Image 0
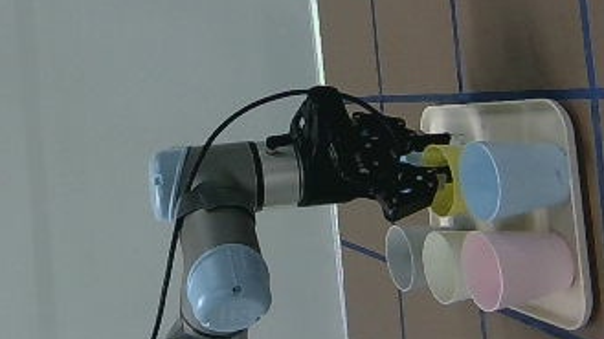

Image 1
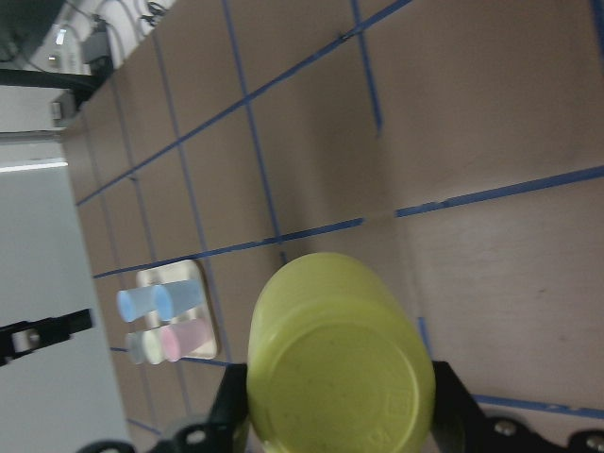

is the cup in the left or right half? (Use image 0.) Right
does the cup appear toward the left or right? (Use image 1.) Left
